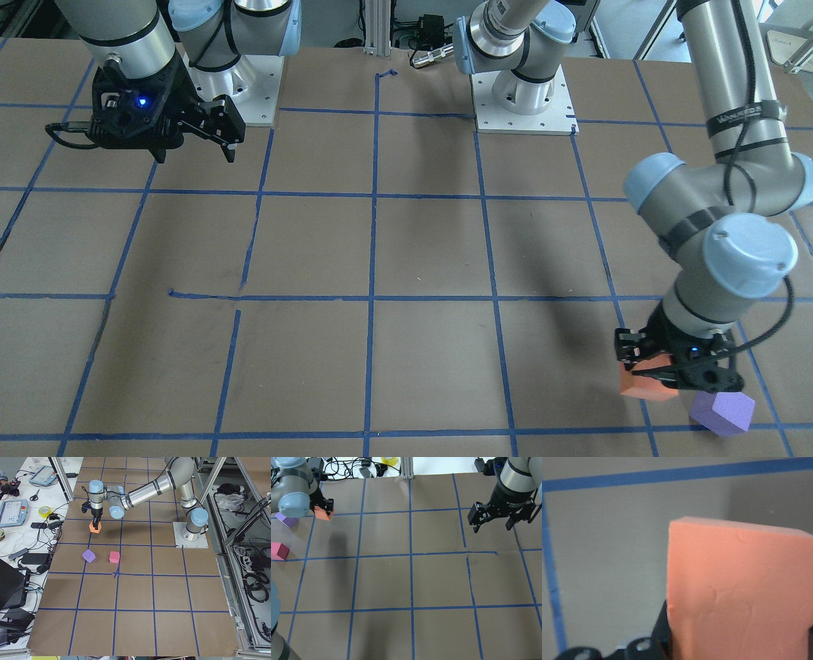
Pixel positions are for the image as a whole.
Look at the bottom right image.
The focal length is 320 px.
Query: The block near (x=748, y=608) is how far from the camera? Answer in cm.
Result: Roughly 13.7 centimetres.
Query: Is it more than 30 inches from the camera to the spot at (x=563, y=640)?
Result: no
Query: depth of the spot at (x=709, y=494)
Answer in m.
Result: The depth is 0.261 metres.
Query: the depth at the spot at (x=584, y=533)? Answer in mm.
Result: I'd say 296 millimetres.
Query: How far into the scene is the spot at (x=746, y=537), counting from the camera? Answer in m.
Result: Looks like 0.129 metres.
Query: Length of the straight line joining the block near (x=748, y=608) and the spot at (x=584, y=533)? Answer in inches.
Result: approx 7.9 inches
